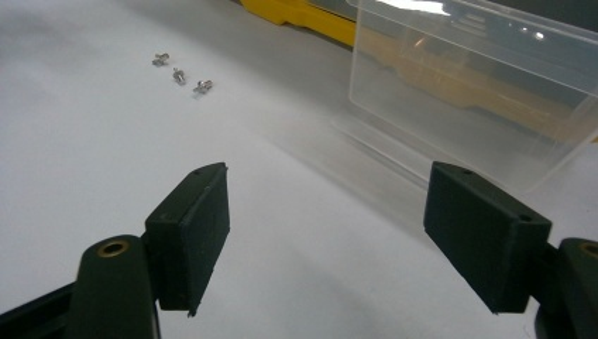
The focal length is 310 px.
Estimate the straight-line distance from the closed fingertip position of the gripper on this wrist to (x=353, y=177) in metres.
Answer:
0.085

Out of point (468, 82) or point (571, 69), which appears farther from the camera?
point (468, 82)

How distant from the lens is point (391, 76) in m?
0.254

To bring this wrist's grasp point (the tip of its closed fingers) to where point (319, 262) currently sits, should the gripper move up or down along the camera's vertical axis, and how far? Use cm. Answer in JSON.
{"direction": "down", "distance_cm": 4.2}

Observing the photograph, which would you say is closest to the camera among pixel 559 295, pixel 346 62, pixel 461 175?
pixel 559 295

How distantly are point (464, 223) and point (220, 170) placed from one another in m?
0.070

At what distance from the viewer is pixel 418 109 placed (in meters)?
0.230

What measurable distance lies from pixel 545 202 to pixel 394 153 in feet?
0.299

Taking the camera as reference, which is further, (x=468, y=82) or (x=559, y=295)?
(x=468, y=82)

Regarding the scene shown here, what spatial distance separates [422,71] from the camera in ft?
0.764

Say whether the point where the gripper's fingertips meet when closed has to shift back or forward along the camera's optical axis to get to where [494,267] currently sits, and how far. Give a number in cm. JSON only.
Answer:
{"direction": "back", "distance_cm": 4.0}

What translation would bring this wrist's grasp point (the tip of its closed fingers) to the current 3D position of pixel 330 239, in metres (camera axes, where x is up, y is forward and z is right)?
(-0.032, 0.055, 0.009)

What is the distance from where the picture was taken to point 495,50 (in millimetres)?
116

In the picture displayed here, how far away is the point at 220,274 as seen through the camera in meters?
0.157

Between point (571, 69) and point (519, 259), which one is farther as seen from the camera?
point (571, 69)

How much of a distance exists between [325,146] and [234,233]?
3.30 inches

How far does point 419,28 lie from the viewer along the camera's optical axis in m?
0.130

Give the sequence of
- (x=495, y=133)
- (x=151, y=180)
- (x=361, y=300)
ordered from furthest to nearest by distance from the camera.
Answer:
(x=495, y=133) > (x=151, y=180) > (x=361, y=300)

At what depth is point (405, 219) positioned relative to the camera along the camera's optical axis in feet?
0.572

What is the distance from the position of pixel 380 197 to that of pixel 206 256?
5.04 inches

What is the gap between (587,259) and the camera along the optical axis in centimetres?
6.0

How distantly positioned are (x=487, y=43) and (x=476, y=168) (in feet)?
0.333

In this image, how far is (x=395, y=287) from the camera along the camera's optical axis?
0.152 meters

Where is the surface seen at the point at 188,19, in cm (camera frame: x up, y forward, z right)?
(15.7, 32.0, -11.6)

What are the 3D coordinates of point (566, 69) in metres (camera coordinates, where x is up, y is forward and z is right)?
(0.034, 0.106, 0.093)

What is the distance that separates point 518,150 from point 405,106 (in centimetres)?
8.0

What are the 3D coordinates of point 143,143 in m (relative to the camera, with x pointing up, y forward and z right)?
(0.018, 0.213, -0.108)
